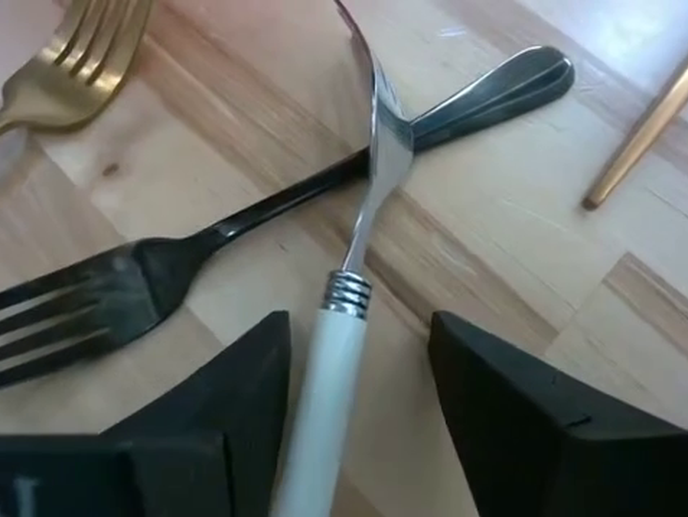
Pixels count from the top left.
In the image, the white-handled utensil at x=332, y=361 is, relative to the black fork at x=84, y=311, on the right.
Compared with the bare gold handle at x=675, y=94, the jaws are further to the left in the image.
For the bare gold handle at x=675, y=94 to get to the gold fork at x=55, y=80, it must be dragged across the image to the left.
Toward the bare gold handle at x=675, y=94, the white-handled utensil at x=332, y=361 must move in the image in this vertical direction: up.
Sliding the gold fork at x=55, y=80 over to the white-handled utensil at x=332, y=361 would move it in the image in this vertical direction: down.
